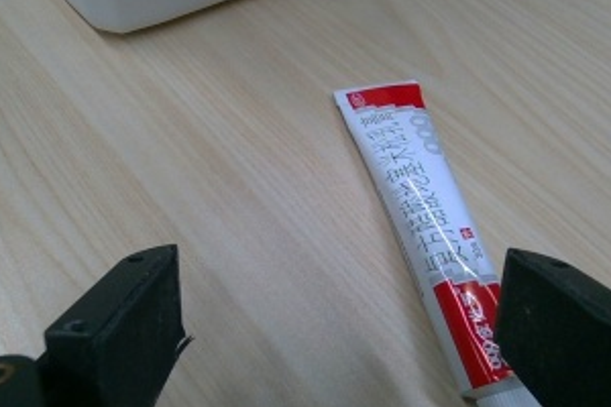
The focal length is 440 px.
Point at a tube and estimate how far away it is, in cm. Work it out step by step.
Position in the image: (422, 210)
Edges: (416, 281), (485, 251)
Apparent size = √((485 - 416)² + (281 - 251)²) = 75 px
Physical size ≈ 2.2 cm
Depth = focal length × physical size / apparent size = 440 × 2.2 / 75 = 12.9 cm
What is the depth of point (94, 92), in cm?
16.0
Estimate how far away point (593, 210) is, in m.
0.174
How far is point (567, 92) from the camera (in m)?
0.204
